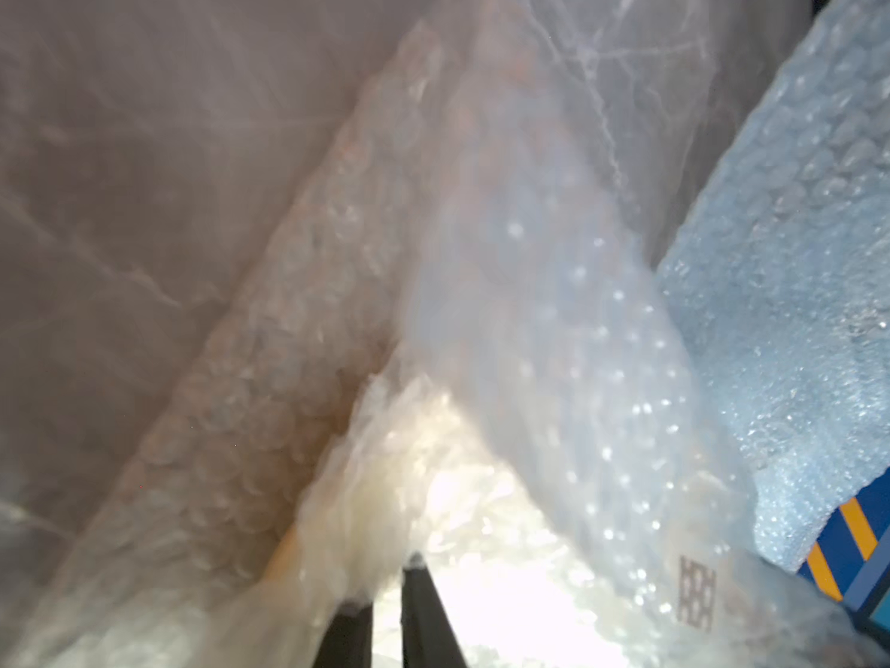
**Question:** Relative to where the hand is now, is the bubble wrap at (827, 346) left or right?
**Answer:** right

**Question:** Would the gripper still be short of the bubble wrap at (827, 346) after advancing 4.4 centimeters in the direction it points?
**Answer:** Yep

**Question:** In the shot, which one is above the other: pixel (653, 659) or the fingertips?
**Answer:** The fingertips

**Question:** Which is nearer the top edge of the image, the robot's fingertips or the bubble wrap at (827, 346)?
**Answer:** The bubble wrap at (827, 346)

